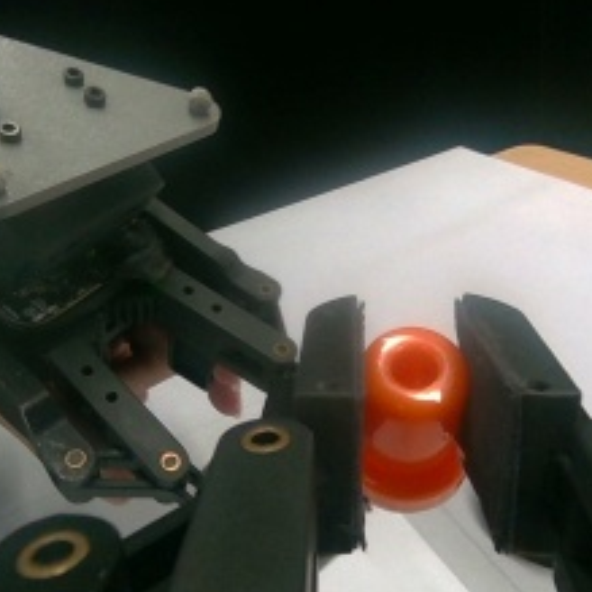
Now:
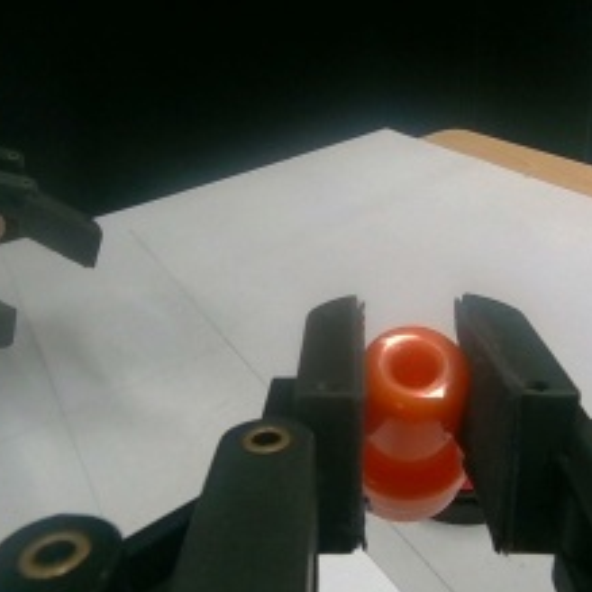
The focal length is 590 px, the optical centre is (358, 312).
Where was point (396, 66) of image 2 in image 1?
[461, 79]
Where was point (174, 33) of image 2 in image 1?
[249, 58]
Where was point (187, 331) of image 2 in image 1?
hidden
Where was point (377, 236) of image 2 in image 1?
[460, 260]
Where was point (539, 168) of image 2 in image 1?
out of view
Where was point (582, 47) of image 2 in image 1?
out of view
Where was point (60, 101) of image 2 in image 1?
hidden
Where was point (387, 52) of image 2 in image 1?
[453, 66]
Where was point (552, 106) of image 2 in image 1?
out of view
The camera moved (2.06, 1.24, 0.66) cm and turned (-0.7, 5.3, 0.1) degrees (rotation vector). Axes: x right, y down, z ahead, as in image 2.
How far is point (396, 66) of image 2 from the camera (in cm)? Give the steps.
Same point in image 1: (461, 79)
Lens distortion: small
Corrected for the turn = (461, 79) rotated by (0.7, -5.3, -0.1) degrees = (405, 73)
Shift in x = 405 − 396 = 9 px, too small to triangulate
Depth by eye ≈ 108.0 cm
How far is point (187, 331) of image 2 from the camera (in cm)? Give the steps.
Same point in image 1: hidden, so can't triangulate
Depth by eye ≈ 34.8 cm
